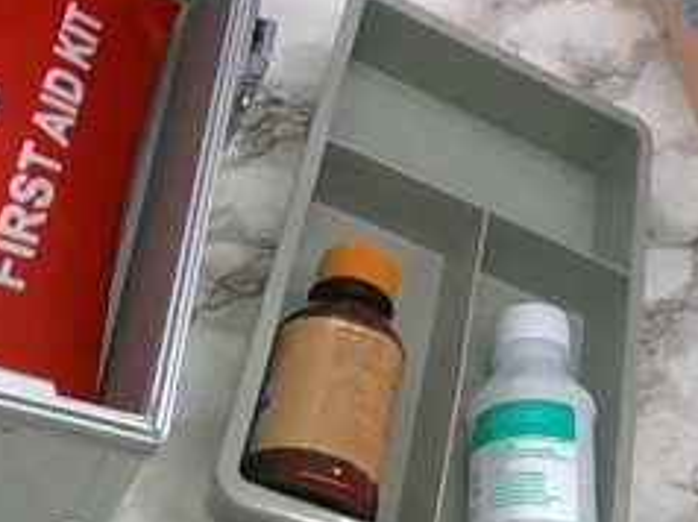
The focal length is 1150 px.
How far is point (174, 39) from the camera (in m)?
0.435
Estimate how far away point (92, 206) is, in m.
0.358
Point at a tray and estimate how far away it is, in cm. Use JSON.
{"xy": [497, 177], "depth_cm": 49.1}
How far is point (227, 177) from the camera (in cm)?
42.8
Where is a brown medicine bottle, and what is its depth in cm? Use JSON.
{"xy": [335, 373], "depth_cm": 35.8}
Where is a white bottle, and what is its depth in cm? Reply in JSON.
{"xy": [529, 417], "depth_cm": 39.0}
